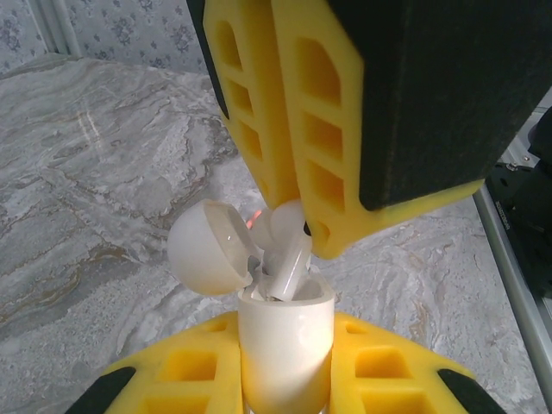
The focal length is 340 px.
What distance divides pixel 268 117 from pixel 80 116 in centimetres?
48.1

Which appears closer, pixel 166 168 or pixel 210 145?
pixel 166 168

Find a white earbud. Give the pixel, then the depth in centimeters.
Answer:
(289, 259), 7.9 centimeters

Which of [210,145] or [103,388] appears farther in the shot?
[210,145]

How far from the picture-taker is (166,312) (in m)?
0.262

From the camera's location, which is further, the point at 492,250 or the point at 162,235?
the point at 492,250

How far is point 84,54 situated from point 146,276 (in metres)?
0.606

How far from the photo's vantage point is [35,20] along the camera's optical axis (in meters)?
0.606

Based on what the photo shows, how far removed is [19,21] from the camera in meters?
0.579

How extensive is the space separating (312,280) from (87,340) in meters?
0.233

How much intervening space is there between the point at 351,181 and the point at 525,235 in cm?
37.0

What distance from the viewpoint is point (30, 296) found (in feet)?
0.864

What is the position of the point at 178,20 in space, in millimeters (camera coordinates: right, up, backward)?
(-183, 336, -601)

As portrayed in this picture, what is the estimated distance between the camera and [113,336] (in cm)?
24.5

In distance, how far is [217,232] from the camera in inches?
2.73

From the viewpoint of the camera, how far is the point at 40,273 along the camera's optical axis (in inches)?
10.95

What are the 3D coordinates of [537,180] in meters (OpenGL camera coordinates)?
(0.258, 0.027, -0.335)

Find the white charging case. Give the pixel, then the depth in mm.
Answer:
(285, 341), 64 mm

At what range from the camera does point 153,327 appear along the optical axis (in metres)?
0.252
